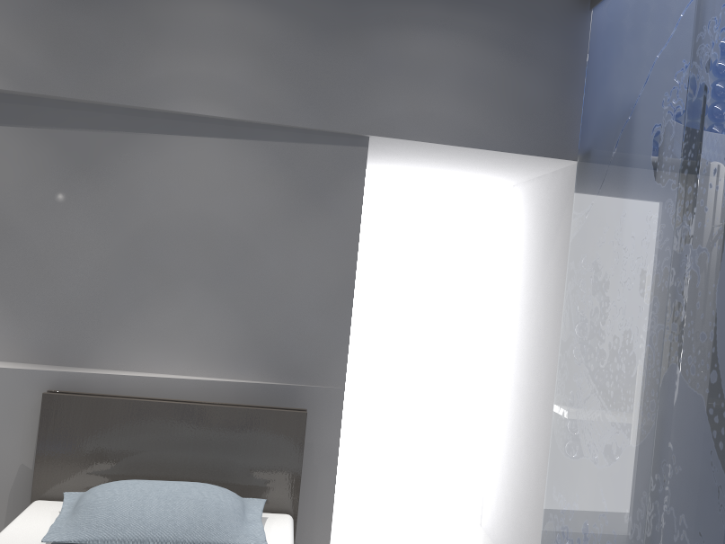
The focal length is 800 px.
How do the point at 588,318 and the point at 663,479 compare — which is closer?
the point at 663,479

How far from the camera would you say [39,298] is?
3.35m

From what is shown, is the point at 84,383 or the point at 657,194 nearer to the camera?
the point at 657,194

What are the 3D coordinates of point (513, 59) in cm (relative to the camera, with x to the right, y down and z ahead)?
(67, -94, 352)

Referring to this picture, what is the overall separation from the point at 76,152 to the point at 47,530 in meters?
1.51

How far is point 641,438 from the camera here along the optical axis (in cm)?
265

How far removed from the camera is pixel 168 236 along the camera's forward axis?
11.2 ft

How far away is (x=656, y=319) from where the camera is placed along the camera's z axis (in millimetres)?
2629

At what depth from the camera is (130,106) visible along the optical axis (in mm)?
3344

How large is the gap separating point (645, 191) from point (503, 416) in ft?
6.32

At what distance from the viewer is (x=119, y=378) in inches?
129

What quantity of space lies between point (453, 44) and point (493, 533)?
2606mm

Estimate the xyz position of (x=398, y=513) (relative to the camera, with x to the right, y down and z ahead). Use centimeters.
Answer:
(21, 144, 473)

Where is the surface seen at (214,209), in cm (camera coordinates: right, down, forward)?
(-63, -26, 341)

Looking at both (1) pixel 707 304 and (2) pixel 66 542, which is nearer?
(1) pixel 707 304

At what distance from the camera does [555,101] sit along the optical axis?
354 cm

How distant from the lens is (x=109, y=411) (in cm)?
317

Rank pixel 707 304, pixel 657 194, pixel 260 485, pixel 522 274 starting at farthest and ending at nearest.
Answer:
pixel 522 274 > pixel 260 485 > pixel 657 194 > pixel 707 304

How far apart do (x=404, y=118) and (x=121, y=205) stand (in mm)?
1256

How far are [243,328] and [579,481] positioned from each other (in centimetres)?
153

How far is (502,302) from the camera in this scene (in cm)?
462

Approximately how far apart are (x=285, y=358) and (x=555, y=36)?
1862 millimetres

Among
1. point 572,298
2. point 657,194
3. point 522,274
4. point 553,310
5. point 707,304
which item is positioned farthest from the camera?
point 522,274
